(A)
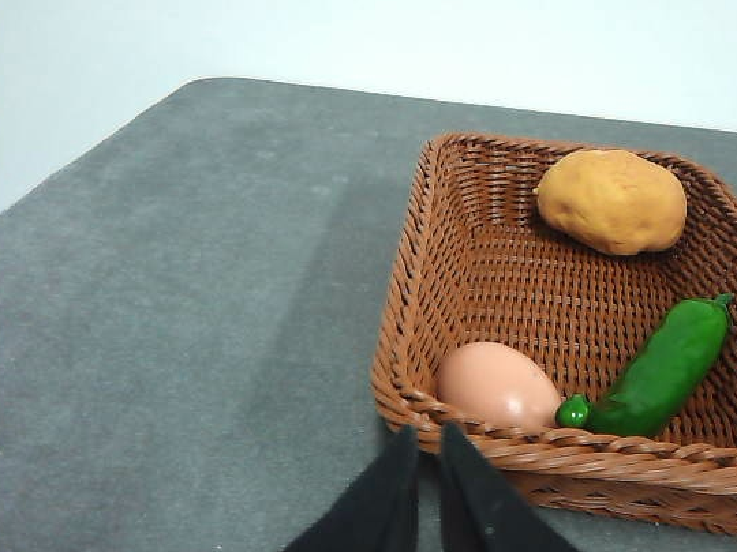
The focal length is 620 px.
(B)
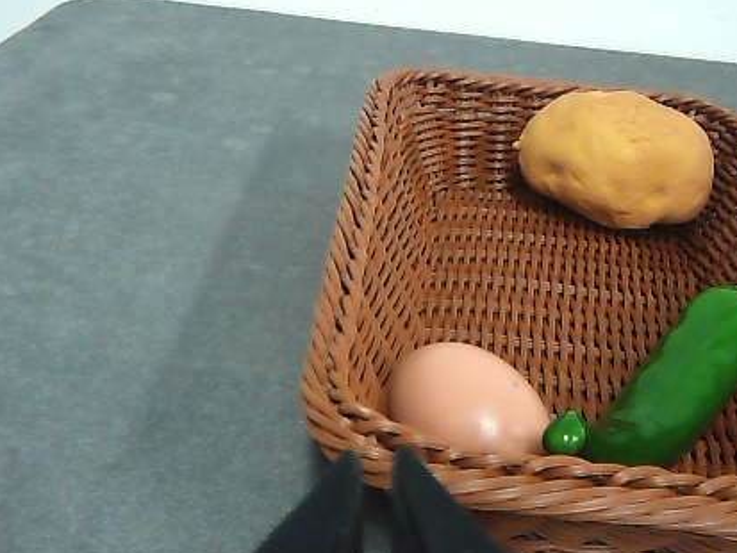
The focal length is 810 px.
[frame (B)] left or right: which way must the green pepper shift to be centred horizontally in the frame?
Left.

